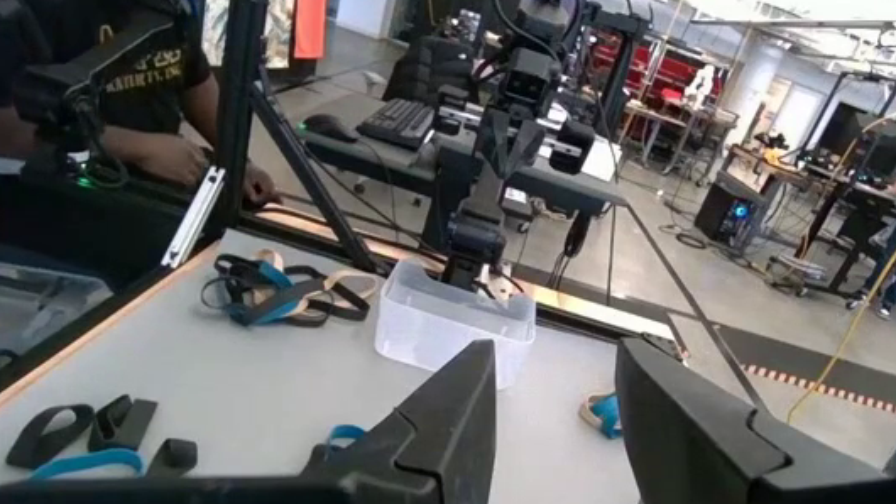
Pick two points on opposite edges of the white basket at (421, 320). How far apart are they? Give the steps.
Real size ≈ 18.9 cm
Edge pixels: (379, 302), (529, 349)
Apparent size = √((529 - 379)² + (349 - 302)²) = 157 px
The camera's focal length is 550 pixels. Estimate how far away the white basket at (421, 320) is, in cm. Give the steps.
Depth = focal length · real size / apparent size = 550 · 18.9 / 157 = 66.2 cm
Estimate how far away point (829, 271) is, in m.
4.867
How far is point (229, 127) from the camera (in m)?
0.716
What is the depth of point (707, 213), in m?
4.982
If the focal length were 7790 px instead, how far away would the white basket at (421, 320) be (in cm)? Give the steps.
Depth = focal length · real size / apparent size = 7790 · 18.9 / 157 = 937.8 cm
